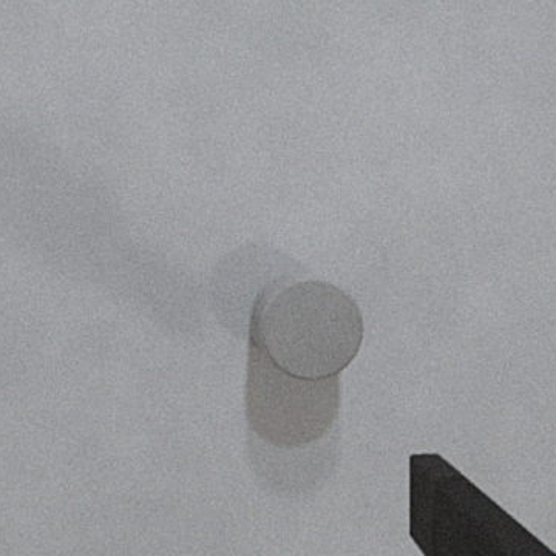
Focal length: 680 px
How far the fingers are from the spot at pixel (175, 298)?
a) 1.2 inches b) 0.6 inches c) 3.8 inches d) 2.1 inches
c
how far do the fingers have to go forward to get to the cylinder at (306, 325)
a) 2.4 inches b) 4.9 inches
a
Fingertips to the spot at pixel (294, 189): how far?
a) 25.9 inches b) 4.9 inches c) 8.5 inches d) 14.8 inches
b
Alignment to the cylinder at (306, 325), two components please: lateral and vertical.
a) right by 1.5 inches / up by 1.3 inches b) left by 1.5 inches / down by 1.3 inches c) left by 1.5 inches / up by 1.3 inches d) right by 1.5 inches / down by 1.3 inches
a
